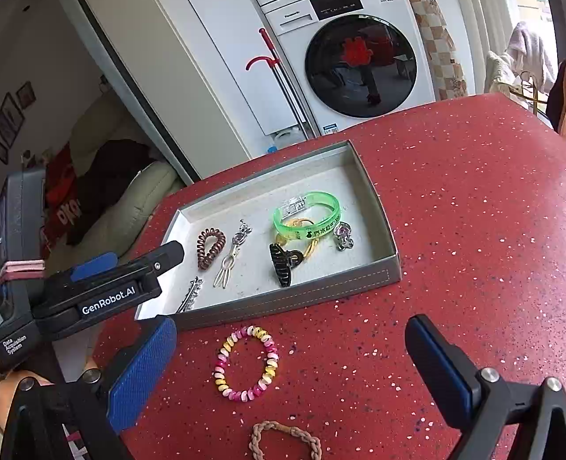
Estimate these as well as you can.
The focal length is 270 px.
Camera-to-tray seen at (x=386, y=226) range? Give it in centimetres. Answer in a sentence.
=> In camera coordinates, the tray seen at (x=386, y=226) has a depth of 22.4 cm.
What's the depth of the spot at pixel (x=310, y=425) in this frame? Give it in centimetres. Answer in a sentence.
=> Measured from the camera, the spot at pixel (x=310, y=425) is 16.2 cm away.
camera to the spot at pixel (x=415, y=187) longer than camera to the spot at pixel (x=107, y=186)? Return a boolean.
=> false
Where along the depth axis is the spot at pixel (x=171, y=158), counting from the camera? Give it in centimetres. Answer in a sentence.
=> The camera is separated from the spot at pixel (x=171, y=158) by 113.8 cm.
Report the point-to-point distance between the spot at pixel (x=280, y=82) and the tray seen at (x=386, y=226). Give it in centimetres. Answer in a sentence.
=> The segment joining the spot at pixel (x=280, y=82) and the tray seen at (x=386, y=226) has a length of 90.5 cm.
Depth of the spot at pixel (x=280, y=82) from the viewer? Give it in centimetres. Answer in a sentence.
=> The spot at pixel (x=280, y=82) appears at a camera distance of 93.0 cm.
Report the depth value at the spot at pixel (x=317, y=409). Give it in centimetres. Answer in a sentence.
=> The estimated depth of the spot at pixel (x=317, y=409) from the camera is 17.0 cm.
